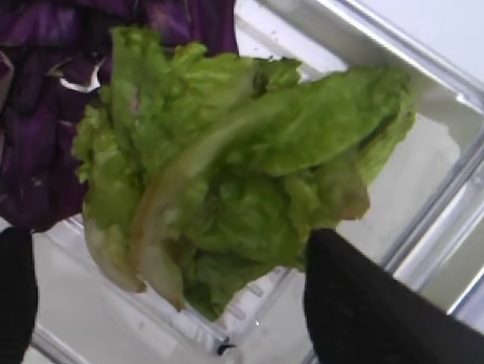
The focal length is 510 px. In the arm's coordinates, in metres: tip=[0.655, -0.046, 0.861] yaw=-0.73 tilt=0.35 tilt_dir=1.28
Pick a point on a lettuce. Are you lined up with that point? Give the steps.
Lettuce: at (236, 169)
Going straight down, the gripper lands at: (192, 218)
Gap right in the image ~ 0.014 m
Gap up in the image ~ 0.017 m
Image right, in the arm's axes = (cos(yaw), sin(yaw)) = (cos(-0.73), sin(-0.73)) = (0.745, -0.667)
Image up, in the arm's axes = (-sin(yaw), cos(yaw)) = (0.667, 0.745)
Move = gap right * image right + gap up * image up = 0.014 * (0.745, -0.667) + 0.017 * (0.667, 0.745) = (0.022, 0.003) m
Target = tip + move = (0.655, -0.046) + (0.022, 0.003) = (0.677, -0.043) m
Length of the move = sqrt(0.022**2 + 0.003**2) = 0.022 m
Lined up (within 0.02 m)? 0.022 >= 0.02, so no
